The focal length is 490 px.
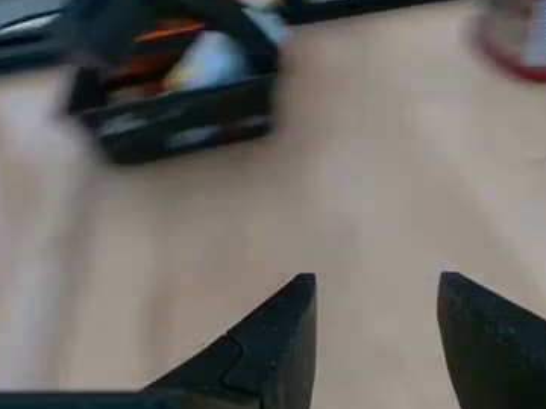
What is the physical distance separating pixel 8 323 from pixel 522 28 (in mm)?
422

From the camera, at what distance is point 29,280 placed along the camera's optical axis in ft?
1.00

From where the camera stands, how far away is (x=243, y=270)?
0.925 ft

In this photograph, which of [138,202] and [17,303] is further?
[138,202]

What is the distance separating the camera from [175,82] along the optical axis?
1.178ft

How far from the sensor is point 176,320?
0.26 m

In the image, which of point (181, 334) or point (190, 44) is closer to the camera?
point (181, 334)

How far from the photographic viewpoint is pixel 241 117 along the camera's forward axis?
0.35 metres

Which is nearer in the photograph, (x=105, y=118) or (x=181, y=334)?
(x=181, y=334)

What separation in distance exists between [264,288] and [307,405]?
180 millimetres

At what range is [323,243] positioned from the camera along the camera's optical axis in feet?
0.94

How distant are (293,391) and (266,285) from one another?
0.20m

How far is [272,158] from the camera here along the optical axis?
0.36 metres

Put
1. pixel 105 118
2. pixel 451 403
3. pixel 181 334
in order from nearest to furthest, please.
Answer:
pixel 451 403 < pixel 181 334 < pixel 105 118

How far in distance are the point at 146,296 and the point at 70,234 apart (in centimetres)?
8.6

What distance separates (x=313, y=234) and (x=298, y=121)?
0.13m

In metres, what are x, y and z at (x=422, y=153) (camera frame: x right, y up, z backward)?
(0.106, 0.036, -0.339)

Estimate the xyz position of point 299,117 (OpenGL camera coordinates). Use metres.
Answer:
(0.023, 0.071, -0.403)

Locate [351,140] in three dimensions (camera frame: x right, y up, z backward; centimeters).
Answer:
(5.9, 4.8, -36.6)

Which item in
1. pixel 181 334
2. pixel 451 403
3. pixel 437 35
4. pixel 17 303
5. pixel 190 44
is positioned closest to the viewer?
pixel 451 403

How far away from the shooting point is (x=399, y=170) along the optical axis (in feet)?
1.08

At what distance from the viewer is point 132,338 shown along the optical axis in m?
0.26

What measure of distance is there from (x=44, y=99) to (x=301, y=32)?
0.881 feet
